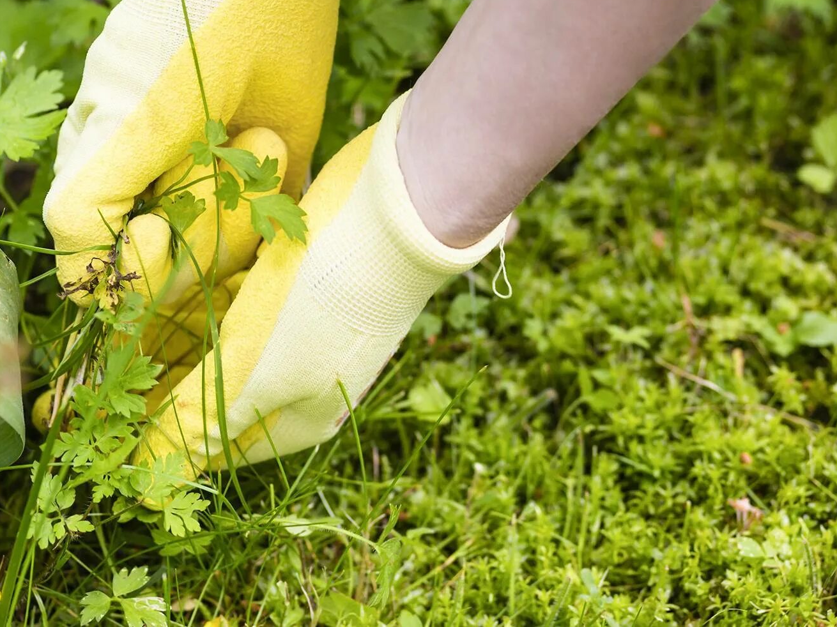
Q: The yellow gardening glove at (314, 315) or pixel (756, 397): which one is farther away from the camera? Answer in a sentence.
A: I think pixel (756, 397).
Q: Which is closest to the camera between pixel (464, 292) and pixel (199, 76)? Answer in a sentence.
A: Pixel (199, 76) is closest.
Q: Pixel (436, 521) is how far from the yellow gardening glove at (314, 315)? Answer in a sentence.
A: They're about 14.2 cm apart.
